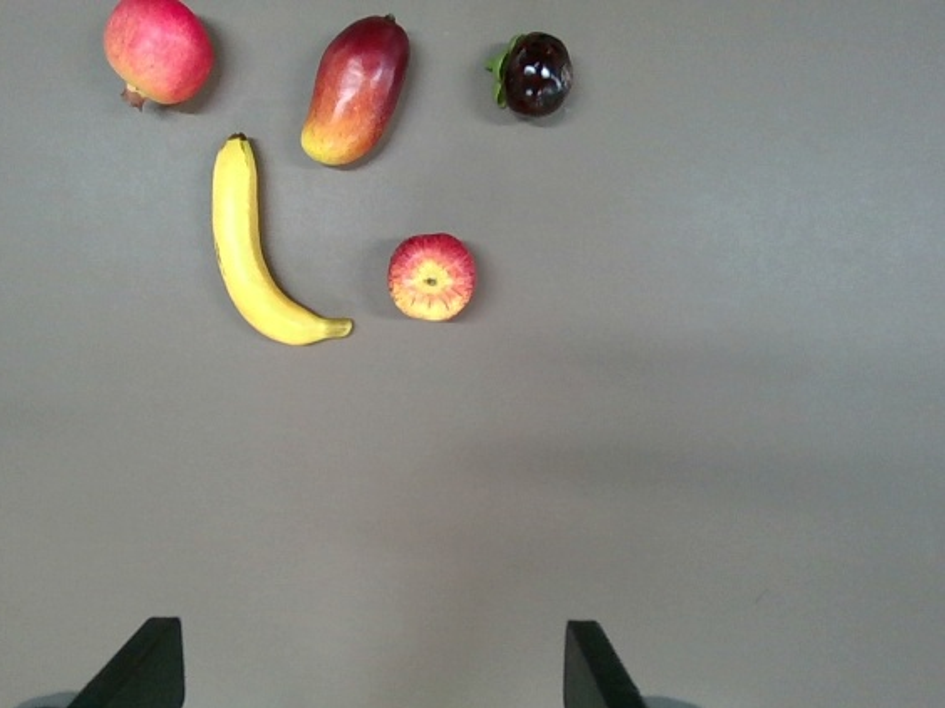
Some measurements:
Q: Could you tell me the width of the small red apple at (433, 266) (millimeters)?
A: ~70mm
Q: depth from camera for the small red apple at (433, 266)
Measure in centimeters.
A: ~52.5cm
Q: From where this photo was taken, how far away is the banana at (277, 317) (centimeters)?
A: ~56.8cm
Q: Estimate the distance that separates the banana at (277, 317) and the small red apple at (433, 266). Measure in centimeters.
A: ~14.6cm
